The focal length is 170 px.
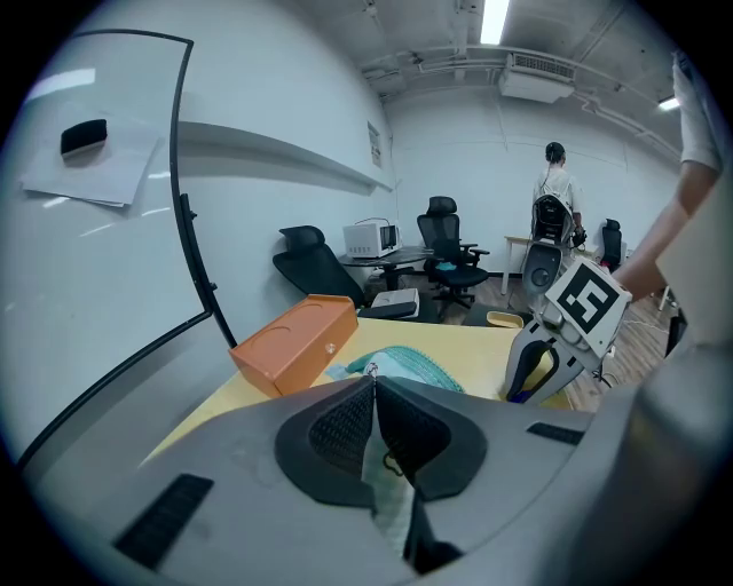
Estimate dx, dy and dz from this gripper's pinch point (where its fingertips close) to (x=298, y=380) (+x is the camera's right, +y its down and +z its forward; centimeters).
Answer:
(-12.1, 8.6, 13.7)

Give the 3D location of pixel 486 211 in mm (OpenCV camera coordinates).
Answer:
(1710, -1206, 2104)

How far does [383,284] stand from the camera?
1.851 meters

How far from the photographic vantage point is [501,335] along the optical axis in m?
0.301

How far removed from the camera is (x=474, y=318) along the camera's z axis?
769 millimetres

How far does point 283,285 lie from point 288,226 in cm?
36.0

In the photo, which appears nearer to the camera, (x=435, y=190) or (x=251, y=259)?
(x=251, y=259)

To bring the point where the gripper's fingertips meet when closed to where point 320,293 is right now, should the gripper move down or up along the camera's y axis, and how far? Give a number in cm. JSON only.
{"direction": "up", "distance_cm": 5.3}

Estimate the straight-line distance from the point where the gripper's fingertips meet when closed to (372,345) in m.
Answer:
0.247

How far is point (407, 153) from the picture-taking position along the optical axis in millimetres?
2189

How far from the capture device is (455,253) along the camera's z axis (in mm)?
1741

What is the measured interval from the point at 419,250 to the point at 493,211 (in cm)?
176.7

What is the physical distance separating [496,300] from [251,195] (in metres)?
2.416

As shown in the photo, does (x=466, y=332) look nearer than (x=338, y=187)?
Yes

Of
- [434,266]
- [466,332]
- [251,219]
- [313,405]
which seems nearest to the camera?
[313,405]

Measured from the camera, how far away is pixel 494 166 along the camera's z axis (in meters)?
1.811

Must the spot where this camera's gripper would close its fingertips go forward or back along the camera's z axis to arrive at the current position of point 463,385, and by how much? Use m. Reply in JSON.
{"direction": "forward", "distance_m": 0.119}

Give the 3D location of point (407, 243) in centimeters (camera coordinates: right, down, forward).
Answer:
(62.1, -82.2, 272.5)

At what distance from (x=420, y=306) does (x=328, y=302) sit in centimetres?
72.4

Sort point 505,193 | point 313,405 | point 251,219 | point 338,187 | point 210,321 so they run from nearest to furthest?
point 313,405
point 210,321
point 251,219
point 338,187
point 505,193

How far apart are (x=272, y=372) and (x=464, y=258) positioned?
2.012 meters

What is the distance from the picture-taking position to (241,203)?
65.0cm

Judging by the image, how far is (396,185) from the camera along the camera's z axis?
244.4 cm

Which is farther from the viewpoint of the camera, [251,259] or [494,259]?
[494,259]

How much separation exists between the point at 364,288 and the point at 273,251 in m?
1.232

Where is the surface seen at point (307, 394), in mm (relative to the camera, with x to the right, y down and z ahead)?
(-31, 52, 78)

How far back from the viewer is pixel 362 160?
144.8 centimetres
